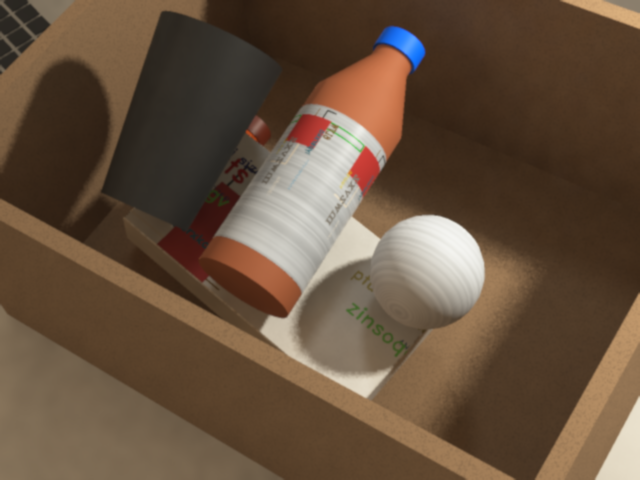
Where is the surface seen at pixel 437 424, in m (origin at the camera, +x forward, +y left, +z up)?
(0.684, -0.074, -0.116)

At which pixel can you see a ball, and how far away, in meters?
(427,272), 0.603 meters

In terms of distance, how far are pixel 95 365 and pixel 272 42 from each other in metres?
0.294

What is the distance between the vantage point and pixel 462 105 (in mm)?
779

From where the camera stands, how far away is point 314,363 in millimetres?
644

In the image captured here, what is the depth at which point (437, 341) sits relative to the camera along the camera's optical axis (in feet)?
2.351

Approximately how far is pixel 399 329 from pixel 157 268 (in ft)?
0.662

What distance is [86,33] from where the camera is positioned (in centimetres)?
69.2

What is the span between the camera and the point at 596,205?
0.763 metres

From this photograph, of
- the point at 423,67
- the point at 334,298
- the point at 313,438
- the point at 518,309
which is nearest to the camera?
the point at 313,438

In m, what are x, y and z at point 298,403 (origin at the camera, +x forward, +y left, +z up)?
(0.545, 0.011, -0.082)

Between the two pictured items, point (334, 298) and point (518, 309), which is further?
point (518, 309)

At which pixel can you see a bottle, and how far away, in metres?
(314, 179), 0.619 metres

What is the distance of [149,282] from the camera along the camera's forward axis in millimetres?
565

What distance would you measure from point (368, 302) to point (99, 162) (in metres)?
0.230

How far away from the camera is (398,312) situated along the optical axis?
619mm

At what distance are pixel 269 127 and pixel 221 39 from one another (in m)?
0.220

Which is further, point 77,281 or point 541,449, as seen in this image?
point 541,449

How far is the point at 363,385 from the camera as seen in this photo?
640 mm
